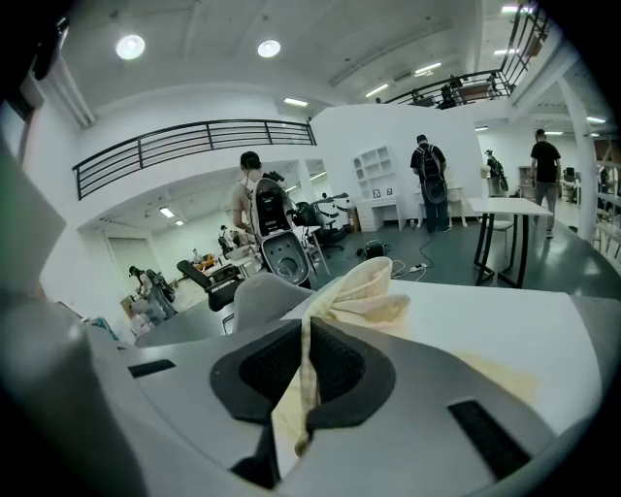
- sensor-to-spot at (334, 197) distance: 3.77 m
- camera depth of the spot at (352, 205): 4.02 m
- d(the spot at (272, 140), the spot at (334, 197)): 2.34 m
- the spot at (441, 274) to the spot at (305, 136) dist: 5.04 m
